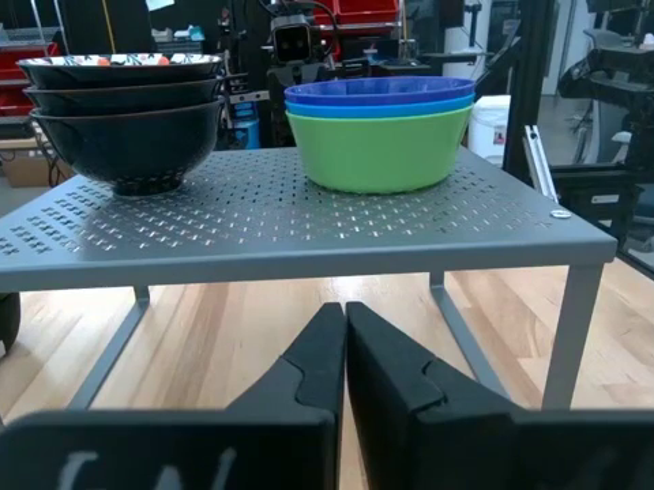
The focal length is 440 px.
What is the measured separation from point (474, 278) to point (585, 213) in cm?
42.9

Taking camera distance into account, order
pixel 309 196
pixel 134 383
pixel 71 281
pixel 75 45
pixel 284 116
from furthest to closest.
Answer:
pixel 75 45, pixel 284 116, pixel 134 383, pixel 309 196, pixel 71 281

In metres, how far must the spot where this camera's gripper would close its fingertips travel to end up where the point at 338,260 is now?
0.087

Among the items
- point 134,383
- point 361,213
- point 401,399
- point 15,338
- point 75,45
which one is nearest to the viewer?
point 401,399

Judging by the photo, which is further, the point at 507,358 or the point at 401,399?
the point at 507,358

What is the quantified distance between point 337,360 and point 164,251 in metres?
0.151

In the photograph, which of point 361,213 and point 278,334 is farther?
point 278,334

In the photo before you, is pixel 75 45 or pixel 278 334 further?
pixel 75 45

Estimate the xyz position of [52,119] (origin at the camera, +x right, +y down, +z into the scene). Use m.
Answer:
(-0.147, -0.068, 0.228)

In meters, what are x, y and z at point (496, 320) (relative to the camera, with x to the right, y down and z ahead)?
(0.156, 0.070, 0.413)

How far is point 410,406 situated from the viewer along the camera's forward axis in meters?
0.062

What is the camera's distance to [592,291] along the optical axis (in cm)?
21.1

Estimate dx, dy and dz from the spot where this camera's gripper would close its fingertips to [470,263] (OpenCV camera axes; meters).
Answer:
(0.059, -0.012, 0.089)

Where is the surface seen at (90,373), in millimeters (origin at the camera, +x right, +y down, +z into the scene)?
(-194, 105, 349)

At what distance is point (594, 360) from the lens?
361 mm

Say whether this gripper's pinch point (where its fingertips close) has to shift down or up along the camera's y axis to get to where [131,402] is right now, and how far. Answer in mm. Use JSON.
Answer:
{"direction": "down", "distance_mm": 98}

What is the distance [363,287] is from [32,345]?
1.061ft

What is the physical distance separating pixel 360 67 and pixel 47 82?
15.91 inches

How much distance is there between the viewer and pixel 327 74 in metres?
0.535

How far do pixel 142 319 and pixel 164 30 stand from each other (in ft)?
15.912

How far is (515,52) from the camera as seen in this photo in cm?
69.6

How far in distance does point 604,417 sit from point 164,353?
38.5cm

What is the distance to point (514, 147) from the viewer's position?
75.3cm

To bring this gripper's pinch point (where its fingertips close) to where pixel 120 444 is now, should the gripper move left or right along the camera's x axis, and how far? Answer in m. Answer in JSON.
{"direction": "left", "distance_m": 0.021}

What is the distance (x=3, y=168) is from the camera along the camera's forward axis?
3.632 meters

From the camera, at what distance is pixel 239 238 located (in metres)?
0.212

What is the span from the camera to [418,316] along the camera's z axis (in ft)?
1.380
